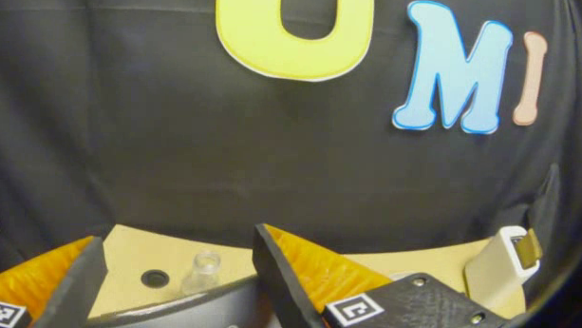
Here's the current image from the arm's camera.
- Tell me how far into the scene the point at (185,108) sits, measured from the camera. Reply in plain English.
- It's about 54.4 centimetres away.
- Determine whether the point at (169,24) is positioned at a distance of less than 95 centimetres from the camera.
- yep
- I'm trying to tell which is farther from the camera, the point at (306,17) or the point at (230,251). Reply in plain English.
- Farther: the point at (230,251)
